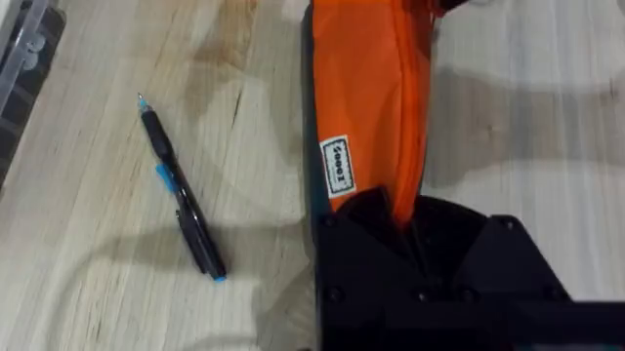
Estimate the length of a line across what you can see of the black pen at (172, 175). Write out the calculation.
True size ≈ 14.7 cm
Edge pixels: (139, 93), (216, 280)
Size in pixels = √((216 - 139)² + (280 - 93)²) = 202 px
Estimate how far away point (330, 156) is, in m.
0.218
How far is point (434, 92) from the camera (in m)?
0.303
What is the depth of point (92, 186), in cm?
24.0
